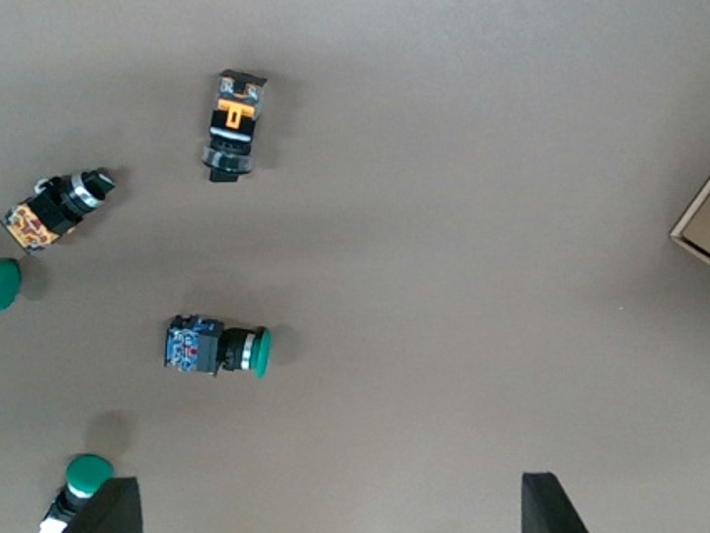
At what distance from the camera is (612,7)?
1.456ft

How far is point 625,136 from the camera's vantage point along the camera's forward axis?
47.7cm

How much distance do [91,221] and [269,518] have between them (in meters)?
0.311

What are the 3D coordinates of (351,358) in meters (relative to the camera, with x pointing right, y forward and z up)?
(-0.003, 0.540, -0.076)

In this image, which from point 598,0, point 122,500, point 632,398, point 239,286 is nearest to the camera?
point 122,500

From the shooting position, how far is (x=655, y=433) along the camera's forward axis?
0.576 m

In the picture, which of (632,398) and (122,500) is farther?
(632,398)

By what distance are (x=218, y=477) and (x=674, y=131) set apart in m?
0.475

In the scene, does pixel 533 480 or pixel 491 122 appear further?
pixel 491 122

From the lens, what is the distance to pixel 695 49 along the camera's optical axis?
45.5cm

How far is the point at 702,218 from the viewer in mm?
481

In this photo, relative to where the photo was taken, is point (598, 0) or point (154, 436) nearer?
point (598, 0)

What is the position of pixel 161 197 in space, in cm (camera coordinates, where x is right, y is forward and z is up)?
(-14.5, 48.6, 5.1)

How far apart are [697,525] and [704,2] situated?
478mm

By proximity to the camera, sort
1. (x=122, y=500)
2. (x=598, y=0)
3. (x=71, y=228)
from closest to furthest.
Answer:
(x=122, y=500)
(x=598, y=0)
(x=71, y=228)

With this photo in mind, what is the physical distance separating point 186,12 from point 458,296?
292 mm

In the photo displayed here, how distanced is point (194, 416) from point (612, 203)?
38.5cm

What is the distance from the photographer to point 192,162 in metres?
0.477

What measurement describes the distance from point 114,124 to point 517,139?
294 mm

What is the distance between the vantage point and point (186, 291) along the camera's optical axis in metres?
0.514

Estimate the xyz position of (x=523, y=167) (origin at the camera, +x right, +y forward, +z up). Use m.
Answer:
(0.128, 0.484, 0.075)

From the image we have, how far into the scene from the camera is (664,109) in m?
0.471

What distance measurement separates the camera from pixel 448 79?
460 mm
